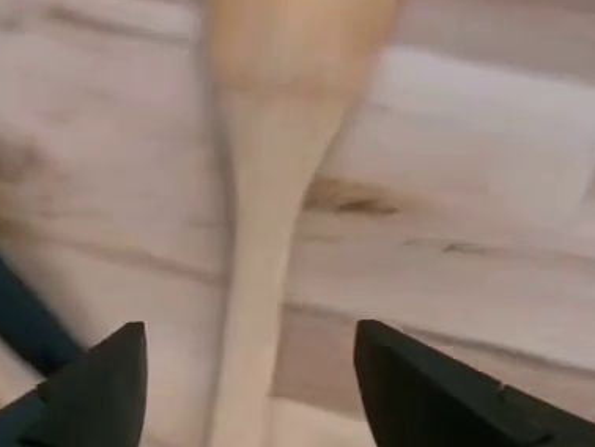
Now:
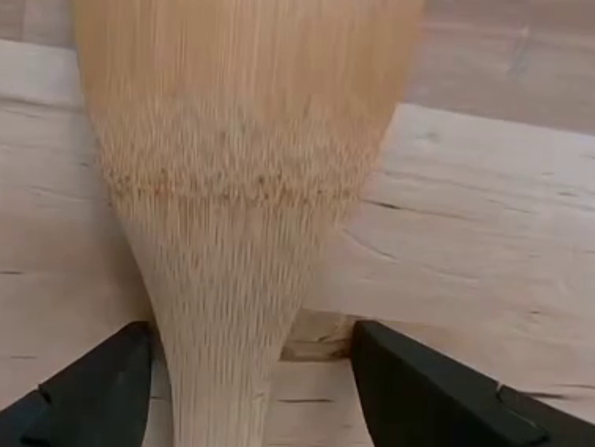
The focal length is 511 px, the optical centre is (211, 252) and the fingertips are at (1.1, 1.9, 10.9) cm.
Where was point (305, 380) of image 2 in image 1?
[322, 224]
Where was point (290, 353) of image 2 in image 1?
[313, 204]
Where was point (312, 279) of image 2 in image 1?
[326, 150]
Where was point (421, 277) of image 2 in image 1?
[402, 158]
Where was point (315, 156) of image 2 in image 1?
[331, 69]
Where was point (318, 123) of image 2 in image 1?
[335, 49]
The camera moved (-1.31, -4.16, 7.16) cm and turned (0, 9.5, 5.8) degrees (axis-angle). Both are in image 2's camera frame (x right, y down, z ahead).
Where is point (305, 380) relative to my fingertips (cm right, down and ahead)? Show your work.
In image 1: (322, 224)
Lens distortion: small
With the camera's turn undone = (322, 224) rotated by (0, -9.5, -5.8) degrees = (232, 218)
Parallax in y = 218 − 380 = -162 px
Pixels from centre = 218 − 252 = -34 px
Depth = (focal length × move down − pixels from centre × move ahead) ÷ parallax = (511 × (-4.16) − (-34) × 7.16) ÷ (-162) = (-2125.76 − (-243.44)) ÷ (-162) = -1882.32 ÷ (-162) = 11.6 cm
Right of the camera = (x − centre x) × depth ÷ focal length = (305 − 211) × 11.6 ÷ 511 = 2.1 cm
Down from the camera = (y − centre y) × depth ÷ focal length = (380 − 252) × 11.6 ÷ 511 = 2.9 cm
Offset = (right, down, depth) − fingertips = (2.1, 2.9, 11.6) − (1.1, 1.9, 10.9) = (1.0, 1.0, 0.7) cm
Between the fingers? maybe
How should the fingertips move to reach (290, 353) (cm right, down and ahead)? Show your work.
In image 1: (313, 204)
Lens distortion: small
With the camera's turn undone = (313, 204) rotated by (0, -9.5, -5.8) degrees = (222, 199)
Parallax in y = 199 − 353 = -154 px
Pixels from centre = 199 − 252 = -53 px
Depth = (focal length × move down − pixels from centre × move ahead) ÷ parallax = (511 × (-4.16) − (-53) × 7.16) ÷ (-154) = (-2125.76 − (-379.48)) ÷ (-154) = -1746.28 ÷ (-154) = 11.3 cm
Right of the camera = (x − centre x) × depth ÷ focal length = (290 − 211) × 11.3 ÷ 511 = 1.7 cm
Down from the camera = (y − centre y) × depth ÷ focal length = (353 − 252) × 11.3 ÷ 511 = 2.2 cm
Offset = (right, down, depth) − fingertips = (1.7, 2.2, 11.3) − (1.1, 1.9, 10.9) = (0.6, 0.3, 0.4) cm
Between the fingers? yes
